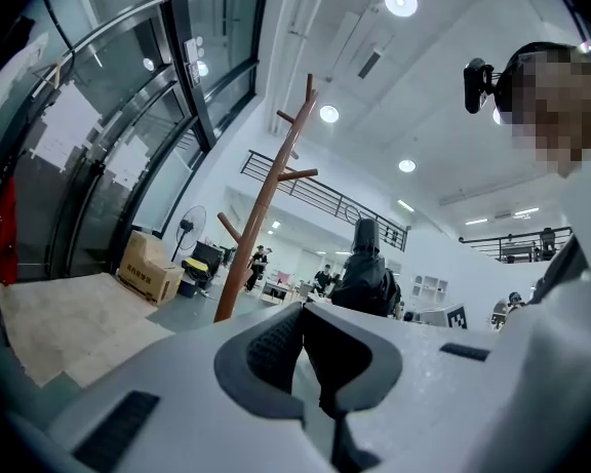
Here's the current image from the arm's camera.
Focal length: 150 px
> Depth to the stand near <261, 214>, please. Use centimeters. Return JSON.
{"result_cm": 32}
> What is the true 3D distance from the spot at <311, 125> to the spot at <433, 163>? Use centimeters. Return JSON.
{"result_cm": 419}
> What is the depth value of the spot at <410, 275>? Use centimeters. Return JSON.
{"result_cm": 435}
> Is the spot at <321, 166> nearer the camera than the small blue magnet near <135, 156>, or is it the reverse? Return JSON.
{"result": null}
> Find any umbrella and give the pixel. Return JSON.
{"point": null}
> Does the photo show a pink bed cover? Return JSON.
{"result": false}
